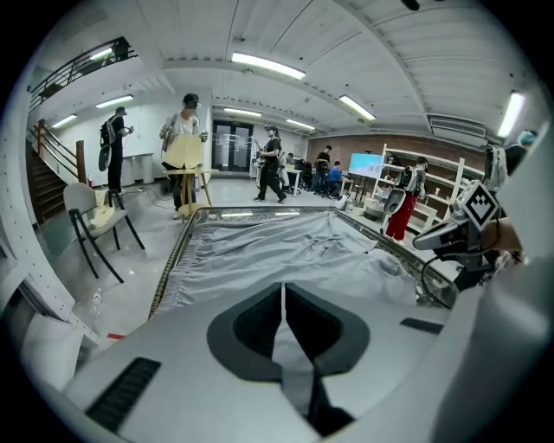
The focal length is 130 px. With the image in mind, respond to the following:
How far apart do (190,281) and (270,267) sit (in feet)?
0.418

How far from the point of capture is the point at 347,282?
0.651ft

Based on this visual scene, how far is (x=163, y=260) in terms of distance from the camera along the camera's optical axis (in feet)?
3.063

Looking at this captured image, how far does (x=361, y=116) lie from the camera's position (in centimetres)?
276.8

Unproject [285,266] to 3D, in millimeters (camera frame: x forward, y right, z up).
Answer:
(222, 10, -81)

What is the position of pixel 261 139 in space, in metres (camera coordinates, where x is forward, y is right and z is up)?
(5.553, -0.831, 3.804)

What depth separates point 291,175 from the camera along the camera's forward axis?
4046mm

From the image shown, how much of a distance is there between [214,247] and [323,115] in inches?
212.94

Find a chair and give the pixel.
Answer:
(96,226)

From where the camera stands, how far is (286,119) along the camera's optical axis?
13.867 feet

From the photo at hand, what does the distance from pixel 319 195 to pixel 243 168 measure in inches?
151.68

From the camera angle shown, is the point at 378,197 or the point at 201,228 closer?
the point at 201,228

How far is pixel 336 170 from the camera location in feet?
13.394

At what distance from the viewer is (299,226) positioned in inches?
15.11

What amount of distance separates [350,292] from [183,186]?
1.716m

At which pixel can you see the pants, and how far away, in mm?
(286, 247), 277 mm

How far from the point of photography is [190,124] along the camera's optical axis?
121.0 centimetres

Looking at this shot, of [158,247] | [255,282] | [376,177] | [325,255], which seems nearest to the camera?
[255,282]

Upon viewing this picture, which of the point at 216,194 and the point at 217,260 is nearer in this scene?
the point at 217,260
